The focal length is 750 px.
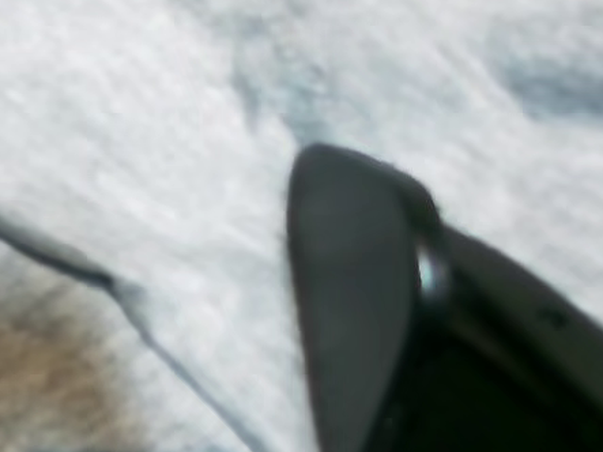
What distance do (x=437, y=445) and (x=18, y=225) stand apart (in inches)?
2.95

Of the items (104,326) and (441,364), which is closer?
(441,364)

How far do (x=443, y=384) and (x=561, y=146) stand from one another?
59 mm

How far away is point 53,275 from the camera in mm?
123

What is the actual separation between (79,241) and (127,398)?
2.8 centimetres

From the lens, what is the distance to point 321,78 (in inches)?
5.13

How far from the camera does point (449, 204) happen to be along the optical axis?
0.13m

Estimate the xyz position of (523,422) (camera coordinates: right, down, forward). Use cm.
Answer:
(1.9, 1.8, 7.5)

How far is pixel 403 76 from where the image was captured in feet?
0.42

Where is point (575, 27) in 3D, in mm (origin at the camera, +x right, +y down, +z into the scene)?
(39, -30, 130)

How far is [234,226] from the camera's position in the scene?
12.7 centimetres

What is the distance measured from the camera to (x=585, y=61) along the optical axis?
0.13m

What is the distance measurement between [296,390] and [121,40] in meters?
0.07

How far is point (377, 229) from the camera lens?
8.8 centimetres

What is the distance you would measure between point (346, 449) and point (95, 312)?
50 millimetres

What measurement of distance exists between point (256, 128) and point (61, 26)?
40 mm

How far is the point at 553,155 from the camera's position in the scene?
13.0 cm

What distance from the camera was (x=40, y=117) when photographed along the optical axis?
0.413 ft

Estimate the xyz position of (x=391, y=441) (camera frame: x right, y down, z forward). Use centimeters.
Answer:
(1.0, 2.5, 9.2)

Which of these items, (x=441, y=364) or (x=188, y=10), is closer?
(x=441, y=364)
